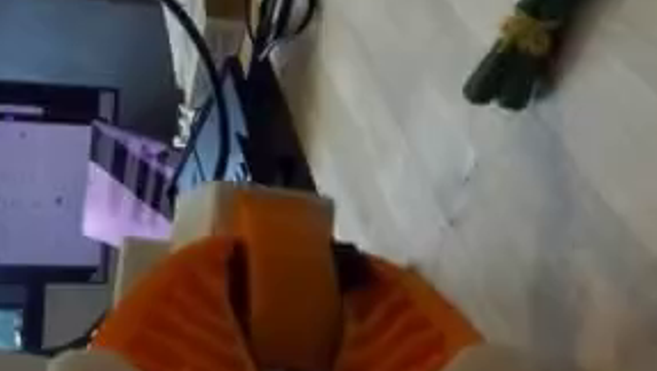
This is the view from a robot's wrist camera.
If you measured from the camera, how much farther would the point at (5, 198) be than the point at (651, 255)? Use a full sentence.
Compared with the point at (651, 255), the point at (5, 198) is farther from the lens by 5.7 ft.
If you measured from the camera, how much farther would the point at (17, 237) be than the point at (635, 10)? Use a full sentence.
Compared with the point at (635, 10), the point at (17, 237) is farther from the lens by 5.9 ft.
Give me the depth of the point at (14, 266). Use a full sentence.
Seen from the camera, the point at (14, 266) lies at a depth of 7.0 ft.
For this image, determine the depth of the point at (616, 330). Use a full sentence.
Judging by eye, the point at (616, 330) is 1.1 ft from the camera.
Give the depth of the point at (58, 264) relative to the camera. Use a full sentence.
The point at (58, 264) has a depth from the camera of 7.1 ft.
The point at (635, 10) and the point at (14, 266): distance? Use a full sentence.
The vector from the point at (635, 10) to the point at (14, 266) has a length of 6.8 ft.
